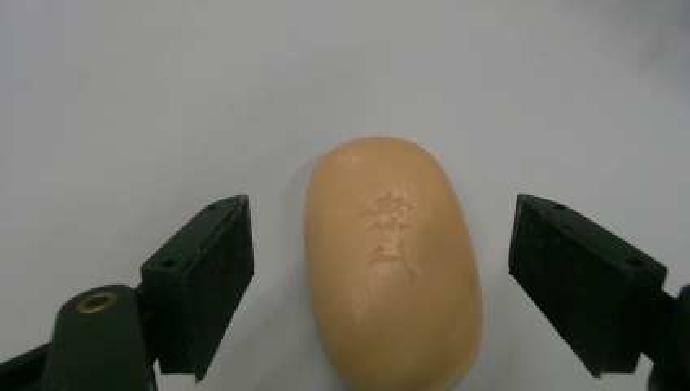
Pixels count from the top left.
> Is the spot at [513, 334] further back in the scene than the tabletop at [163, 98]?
No
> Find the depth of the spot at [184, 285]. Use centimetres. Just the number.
6.5
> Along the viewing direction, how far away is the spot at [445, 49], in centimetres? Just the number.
18.8
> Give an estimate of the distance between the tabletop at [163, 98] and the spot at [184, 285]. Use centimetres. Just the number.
14.1
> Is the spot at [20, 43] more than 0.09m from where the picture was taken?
Yes
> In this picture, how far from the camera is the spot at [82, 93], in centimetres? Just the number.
17.6
